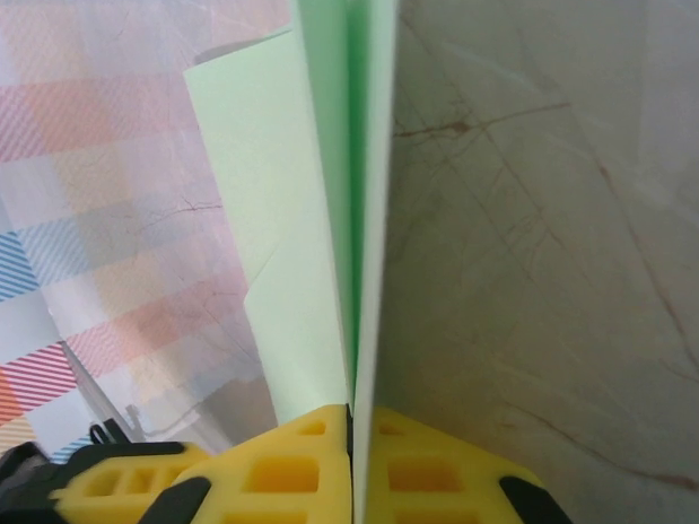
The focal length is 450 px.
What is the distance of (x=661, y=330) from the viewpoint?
0.169 ft

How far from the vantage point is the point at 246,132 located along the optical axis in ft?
0.320

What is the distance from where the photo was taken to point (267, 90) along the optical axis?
0.284 ft

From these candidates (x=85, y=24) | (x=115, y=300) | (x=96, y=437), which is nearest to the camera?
(x=85, y=24)

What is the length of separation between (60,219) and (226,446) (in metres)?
0.204

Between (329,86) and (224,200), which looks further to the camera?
(224,200)

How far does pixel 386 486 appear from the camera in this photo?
6.0 centimetres

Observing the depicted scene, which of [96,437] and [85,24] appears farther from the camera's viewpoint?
[96,437]

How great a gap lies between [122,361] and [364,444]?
308 millimetres

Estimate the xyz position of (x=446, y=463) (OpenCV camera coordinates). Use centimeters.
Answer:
(1.5, 3.1, 6.8)

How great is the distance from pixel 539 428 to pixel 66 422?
32.15 inches

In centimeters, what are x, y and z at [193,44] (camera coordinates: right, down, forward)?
(-3.6, -5.0, 10.1)

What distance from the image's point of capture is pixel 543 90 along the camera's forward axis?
5.1cm

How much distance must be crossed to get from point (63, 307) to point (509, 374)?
20.50 inches

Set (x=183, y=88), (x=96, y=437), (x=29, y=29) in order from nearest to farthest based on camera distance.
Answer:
(x=183, y=88) → (x=29, y=29) → (x=96, y=437)

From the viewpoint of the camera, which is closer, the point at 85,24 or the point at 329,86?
the point at 329,86

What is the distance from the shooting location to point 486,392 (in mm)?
75

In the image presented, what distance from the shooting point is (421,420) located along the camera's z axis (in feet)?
0.297

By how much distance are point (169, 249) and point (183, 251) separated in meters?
0.012

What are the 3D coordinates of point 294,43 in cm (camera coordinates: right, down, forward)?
(-1.0, -3.8, 7.6)

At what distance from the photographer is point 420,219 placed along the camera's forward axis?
0.072 metres

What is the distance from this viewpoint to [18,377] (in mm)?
632

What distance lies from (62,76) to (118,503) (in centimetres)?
16.4
